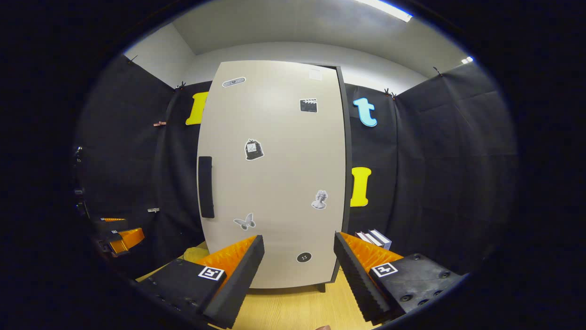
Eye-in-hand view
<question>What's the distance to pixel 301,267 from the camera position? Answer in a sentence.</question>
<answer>It's about 30.4 cm away.</answer>
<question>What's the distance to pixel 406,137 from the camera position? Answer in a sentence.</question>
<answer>It's about 79.6 cm away.</answer>
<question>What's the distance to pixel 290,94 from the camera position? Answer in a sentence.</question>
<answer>It's about 32.6 cm away.</answer>
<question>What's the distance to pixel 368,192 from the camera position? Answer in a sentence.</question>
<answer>It's about 84.7 cm away.</answer>
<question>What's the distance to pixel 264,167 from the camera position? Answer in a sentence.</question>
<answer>It's about 31.2 cm away.</answer>
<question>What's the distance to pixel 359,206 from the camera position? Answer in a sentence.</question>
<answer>It's about 84.1 cm away.</answer>
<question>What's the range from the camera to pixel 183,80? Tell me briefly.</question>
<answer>Close to 78.8 cm.</answer>
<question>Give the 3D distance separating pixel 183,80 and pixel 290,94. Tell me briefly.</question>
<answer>roughly 117.8 cm</answer>
